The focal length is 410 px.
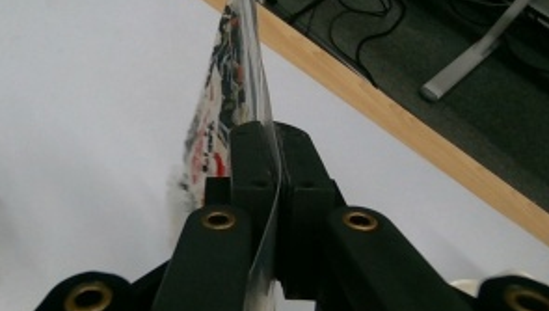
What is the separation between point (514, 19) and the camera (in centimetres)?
143.1

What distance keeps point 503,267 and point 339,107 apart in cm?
22.2

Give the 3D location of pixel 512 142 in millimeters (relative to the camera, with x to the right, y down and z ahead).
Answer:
(763, -44, 1391)

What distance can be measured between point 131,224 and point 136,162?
63 millimetres

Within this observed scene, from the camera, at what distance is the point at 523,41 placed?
168.4 centimetres

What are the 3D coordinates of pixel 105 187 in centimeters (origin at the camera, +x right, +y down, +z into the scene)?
(-15.8, 3.0, 36.3)

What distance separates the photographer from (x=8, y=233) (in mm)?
324

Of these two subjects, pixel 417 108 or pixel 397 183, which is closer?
pixel 397 183

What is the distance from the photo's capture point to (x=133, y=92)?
1.388ft

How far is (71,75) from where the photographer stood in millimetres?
417

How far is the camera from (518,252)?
42.1 centimetres

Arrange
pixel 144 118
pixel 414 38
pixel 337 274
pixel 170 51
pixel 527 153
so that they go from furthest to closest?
pixel 414 38, pixel 527 153, pixel 170 51, pixel 144 118, pixel 337 274

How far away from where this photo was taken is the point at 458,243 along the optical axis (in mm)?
412

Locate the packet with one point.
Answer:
[231, 94]

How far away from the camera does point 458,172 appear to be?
47.3 centimetres

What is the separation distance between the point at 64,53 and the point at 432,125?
118.5cm

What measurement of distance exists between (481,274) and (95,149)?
383mm

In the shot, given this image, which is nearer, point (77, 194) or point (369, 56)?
point (77, 194)
